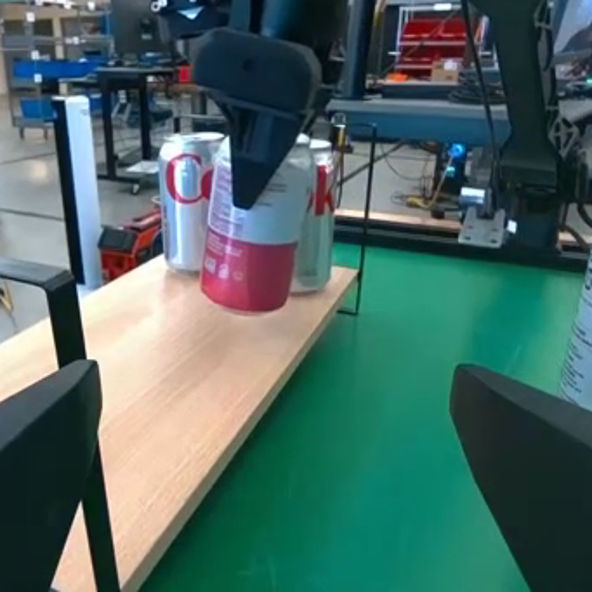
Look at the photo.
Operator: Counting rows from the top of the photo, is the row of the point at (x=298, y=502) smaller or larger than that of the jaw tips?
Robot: Larger.
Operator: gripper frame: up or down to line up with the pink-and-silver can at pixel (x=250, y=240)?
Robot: Down.
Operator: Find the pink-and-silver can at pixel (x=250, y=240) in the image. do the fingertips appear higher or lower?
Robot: Lower.
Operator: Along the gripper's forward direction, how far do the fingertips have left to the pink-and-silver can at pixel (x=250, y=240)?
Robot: 0.265 m.
